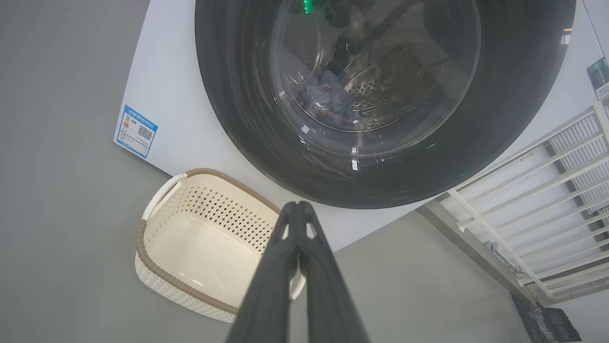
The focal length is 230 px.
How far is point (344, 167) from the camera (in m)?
0.41
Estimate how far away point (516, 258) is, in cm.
143.2
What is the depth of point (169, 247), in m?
0.46
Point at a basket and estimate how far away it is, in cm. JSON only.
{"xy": [206, 225], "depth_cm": 53.7}
